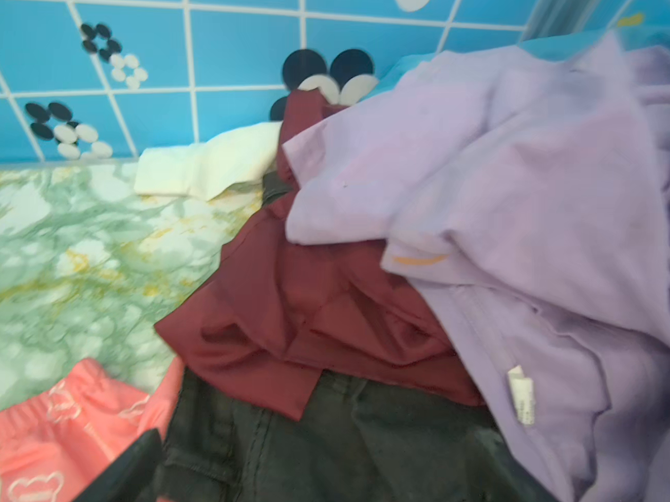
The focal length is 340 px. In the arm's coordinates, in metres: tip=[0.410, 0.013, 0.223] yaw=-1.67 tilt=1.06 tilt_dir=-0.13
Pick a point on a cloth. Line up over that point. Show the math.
Cloth: pixel (324, 472)
Spot straight below the gripper: (295, 475)
Error right in the image ≈ 0.020 m
Error up in the image ≈ 0.002 m
Image right, in the arm's axes = (cos(yaw), sin(yaw)) = (cos(-1.67), sin(-1.67)) = (-0.099, -0.995)
Image up, in the arm's axes = (-sin(yaw), cos(yaw)) = (0.995, -0.099)
Move = error right · image right + error up · image up = 0.020 · (-0.099, -0.995) + 0.002 · (0.995, -0.099) = (0.000, -0.020) m
New position = tip + move = (0.410, 0.013) + (0.000, -0.020) = (0.410, -0.007) m
Distance to move = √(0.000² + (-0.020)²) = 0.02000 m
Already lined up (within 0.02 m)? 0.02000 ≥ 0.02, so no
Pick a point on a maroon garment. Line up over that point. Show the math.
Maroon garment: pixel (304, 324)
Spot straight below the gripper: (295, 475)
Error right in the image ≈ 0.005 m
Error up in the image ≈ 0.087 m
Image right, in the arm's axes = (cos(yaw), sin(yaw)) = (cos(-1.67), sin(-1.67)) = (-0.099, -0.995)
Image up, in the arm's axes = (-sin(yaw), cos(yaw)) = (0.995, -0.099)
Move = error right · image right + error up · image up = 0.005 · (-0.099, -0.995) + 0.087 · (0.995, -0.099) = (0.086, -0.014) m
New position = tip + move = (0.410, 0.013) + (0.086, -0.014) = (0.496, -0.001) m
Distance to move = √(0.086² + (-0.014)²) = 0.087 m
Already lined up (within 0.02 m)? 0.087 ≥ 0.02, so no
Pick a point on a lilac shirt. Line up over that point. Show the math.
Lilac shirt: pixel (539, 206)
Spot straight below the gripper: (295, 475)
Error right in the image ≈ 0.121 m
Error up in the image ≈ 0.107 m
Image right, in the arm's axes = (cos(yaw), sin(yaw)) = (cos(-1.67), sin(-1.67)) = (-0.099, -0.995)
Image up, in the arm's axes = (-sin(yaw), cos(yaw)) = (0.995, -0.099)
Move = error right · image right + error up · image up = 0.121 · (-0.099, -0.995) + 0.107 · (0.995, -0.099) = (0.094, -0.131) m
New position = tip + move = (0.410, 0.013) + (0.094, -0.131) = (0.504, -0.118) m
Distance to move = √(0.094² + (-0.131)²) = 0.161 m
Already lined up (within 0.02 m)? 0.161 ≥ 0.02, so no
